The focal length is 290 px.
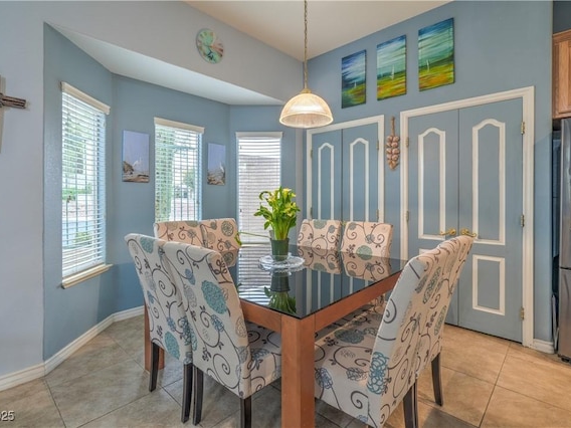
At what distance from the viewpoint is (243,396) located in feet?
4.35

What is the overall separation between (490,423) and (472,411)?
0.10 metres

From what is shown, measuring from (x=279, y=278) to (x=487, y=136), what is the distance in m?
2.34

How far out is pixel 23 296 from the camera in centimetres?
198

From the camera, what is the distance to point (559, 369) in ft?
7.13

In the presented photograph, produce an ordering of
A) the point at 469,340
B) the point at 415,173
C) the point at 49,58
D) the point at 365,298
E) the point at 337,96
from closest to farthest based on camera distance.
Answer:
the point at 365,298 < the point at 49,58 < the point at 469,340 < the point at 415,173 < the point at 337,96

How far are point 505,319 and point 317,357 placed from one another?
7.12ft

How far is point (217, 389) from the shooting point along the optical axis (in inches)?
76.0

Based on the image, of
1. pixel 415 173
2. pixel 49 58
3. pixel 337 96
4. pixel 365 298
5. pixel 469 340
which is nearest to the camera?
pixel 365 298

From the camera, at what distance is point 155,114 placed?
327 centimetres

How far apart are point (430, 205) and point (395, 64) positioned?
5.20 ft

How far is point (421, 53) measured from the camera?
3056mm

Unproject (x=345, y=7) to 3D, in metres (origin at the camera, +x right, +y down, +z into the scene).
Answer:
(0.59, -2.06, 2.94)

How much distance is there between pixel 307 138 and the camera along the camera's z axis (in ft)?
13.3

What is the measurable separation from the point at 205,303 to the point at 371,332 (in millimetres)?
939

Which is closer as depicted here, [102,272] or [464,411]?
[464,411]

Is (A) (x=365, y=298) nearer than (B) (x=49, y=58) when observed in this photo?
Yes

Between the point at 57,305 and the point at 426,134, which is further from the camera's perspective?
the point at 426,134

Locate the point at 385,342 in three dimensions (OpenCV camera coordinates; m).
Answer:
(0.37, 0.47, 1.09)

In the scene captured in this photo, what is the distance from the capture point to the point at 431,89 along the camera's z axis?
300cm

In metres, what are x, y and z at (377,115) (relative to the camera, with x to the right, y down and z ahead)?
(1.05, -1.13, 3.38)

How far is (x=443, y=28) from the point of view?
9.56 ft

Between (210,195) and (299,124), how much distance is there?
179 cm
